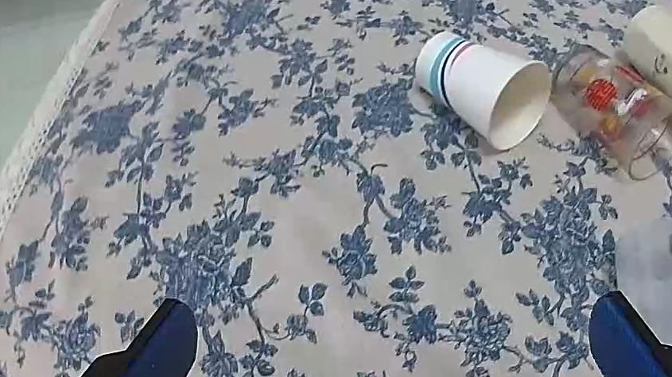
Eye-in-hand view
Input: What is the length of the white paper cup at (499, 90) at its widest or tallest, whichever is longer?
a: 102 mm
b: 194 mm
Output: a
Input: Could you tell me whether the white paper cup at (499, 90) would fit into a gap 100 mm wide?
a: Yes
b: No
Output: a
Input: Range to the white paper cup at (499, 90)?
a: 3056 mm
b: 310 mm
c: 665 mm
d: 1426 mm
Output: b
